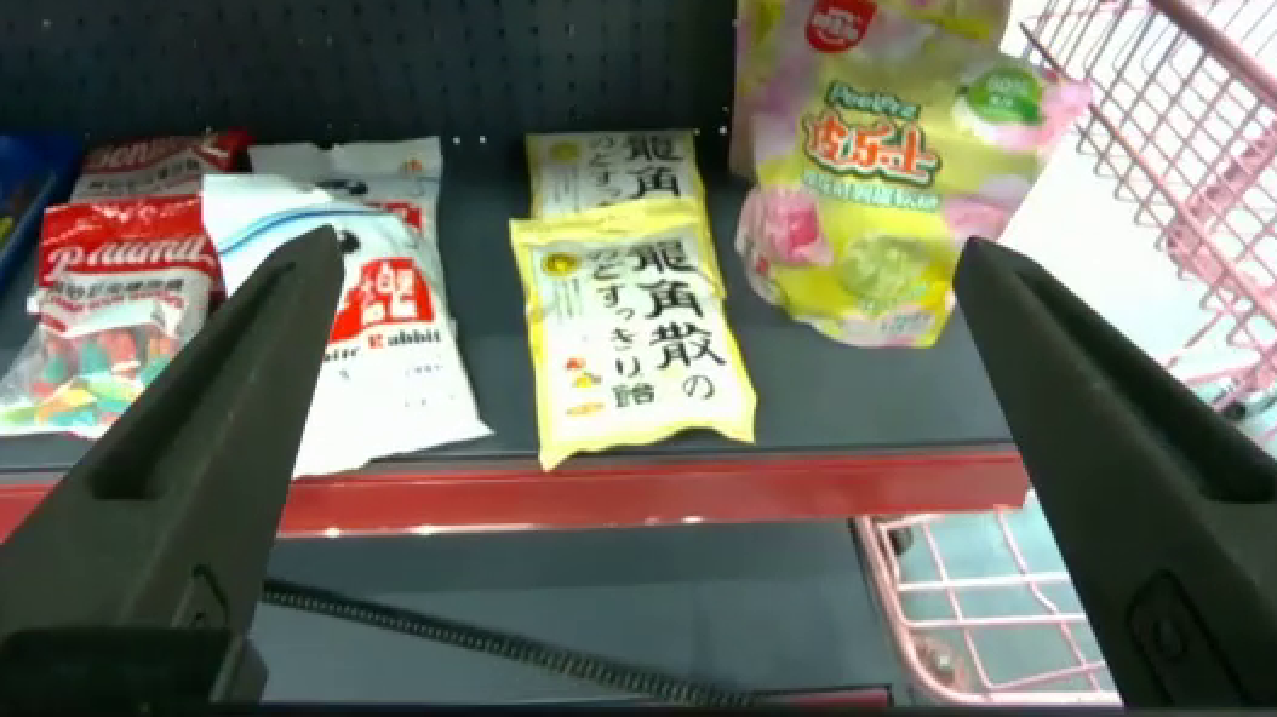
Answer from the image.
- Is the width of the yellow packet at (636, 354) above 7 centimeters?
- yes
